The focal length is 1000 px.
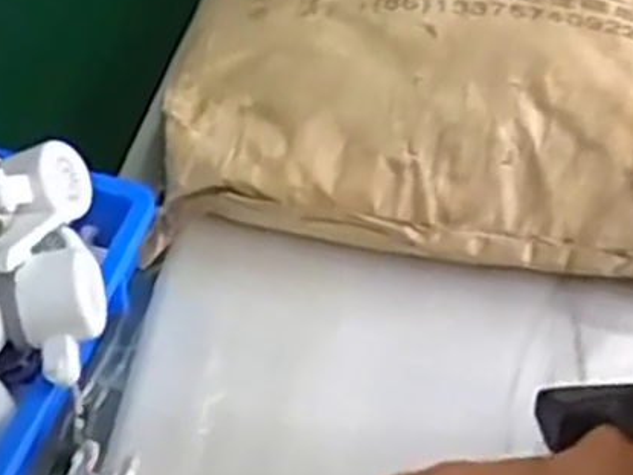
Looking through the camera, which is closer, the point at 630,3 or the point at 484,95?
the point at 484,95

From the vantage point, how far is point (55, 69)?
226.3 centimetres

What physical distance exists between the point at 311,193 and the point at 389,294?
0.351ft

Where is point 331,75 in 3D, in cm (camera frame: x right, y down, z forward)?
(1.1, -12.1, 75.2)

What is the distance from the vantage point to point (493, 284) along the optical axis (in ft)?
2.58

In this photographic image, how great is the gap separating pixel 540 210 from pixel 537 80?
0.10 meters

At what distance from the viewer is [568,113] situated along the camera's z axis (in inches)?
29.15

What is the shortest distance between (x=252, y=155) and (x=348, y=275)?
12.4cm

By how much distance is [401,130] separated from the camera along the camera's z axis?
0.74m

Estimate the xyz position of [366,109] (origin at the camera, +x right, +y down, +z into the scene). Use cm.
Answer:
(3.6, -9.4, 74.1)

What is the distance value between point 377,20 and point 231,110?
0.13m

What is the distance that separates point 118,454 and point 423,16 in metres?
0.40

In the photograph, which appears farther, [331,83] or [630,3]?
[630,3]

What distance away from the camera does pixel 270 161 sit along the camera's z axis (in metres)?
0.74

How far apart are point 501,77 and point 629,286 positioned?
17.6cm

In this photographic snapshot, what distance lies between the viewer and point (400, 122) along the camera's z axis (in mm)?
742

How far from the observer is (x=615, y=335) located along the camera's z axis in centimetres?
78.4

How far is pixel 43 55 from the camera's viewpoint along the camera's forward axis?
87.89 inches

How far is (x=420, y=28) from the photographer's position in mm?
775

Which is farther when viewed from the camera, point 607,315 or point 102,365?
point 607,315

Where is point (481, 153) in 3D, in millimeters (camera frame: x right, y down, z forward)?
(116, -61, 741)
